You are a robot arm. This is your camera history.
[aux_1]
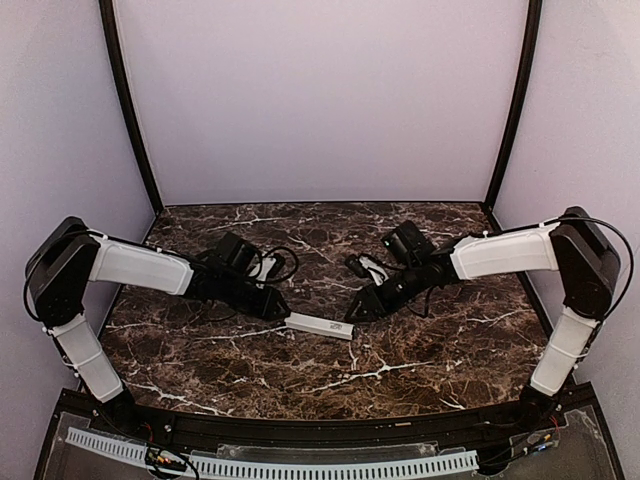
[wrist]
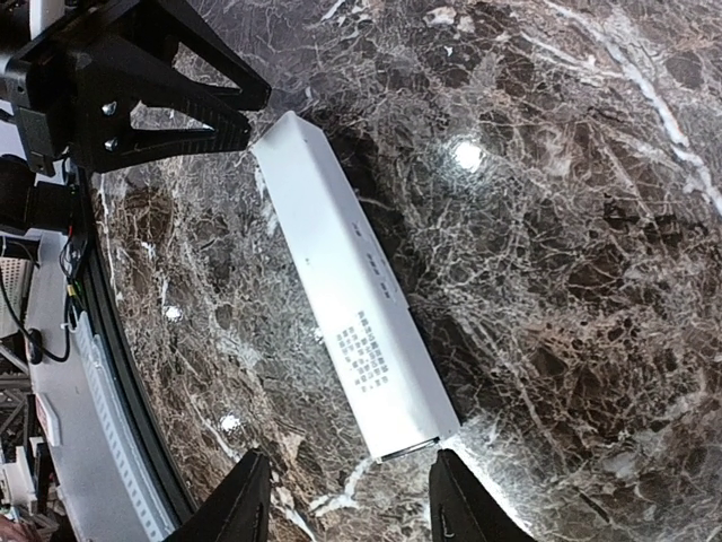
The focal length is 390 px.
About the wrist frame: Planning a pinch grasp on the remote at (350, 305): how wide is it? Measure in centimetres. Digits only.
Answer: 3.4
